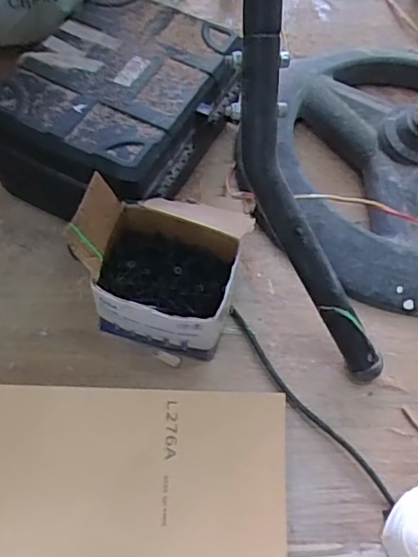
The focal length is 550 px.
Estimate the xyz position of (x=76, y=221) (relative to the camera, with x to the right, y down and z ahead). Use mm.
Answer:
(-112, -48, 462)

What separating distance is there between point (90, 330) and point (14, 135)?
0.21 m

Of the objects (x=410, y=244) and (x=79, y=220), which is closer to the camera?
(x=79, y=220)

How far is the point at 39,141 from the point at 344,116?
384 mm

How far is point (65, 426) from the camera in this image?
0.47m

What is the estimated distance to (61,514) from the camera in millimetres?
452

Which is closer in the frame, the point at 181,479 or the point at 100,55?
the point at 181,479

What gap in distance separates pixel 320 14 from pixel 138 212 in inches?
21.69

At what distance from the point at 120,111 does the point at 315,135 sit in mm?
306

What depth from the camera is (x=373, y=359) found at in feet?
1.84

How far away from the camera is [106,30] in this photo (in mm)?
603

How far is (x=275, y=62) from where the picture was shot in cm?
45.3

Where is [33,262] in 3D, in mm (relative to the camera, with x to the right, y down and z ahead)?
(-194, -18, 606)

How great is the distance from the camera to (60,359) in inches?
21.95

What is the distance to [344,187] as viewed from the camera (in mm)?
713

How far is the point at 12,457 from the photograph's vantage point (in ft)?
1.49

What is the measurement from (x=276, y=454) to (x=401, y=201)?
1.092 feet

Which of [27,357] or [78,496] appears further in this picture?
[27,357]

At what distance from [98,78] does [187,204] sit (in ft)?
0.52

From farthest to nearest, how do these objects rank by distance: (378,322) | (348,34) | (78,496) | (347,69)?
1. (348,34)
2. (347,69)
3. (378,322)
4. (78,496)

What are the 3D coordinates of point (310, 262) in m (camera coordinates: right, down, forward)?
(0.094, -0.015, 0.517)

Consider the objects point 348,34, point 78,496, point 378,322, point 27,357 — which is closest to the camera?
point 78,496

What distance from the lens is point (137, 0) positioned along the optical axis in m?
0.64
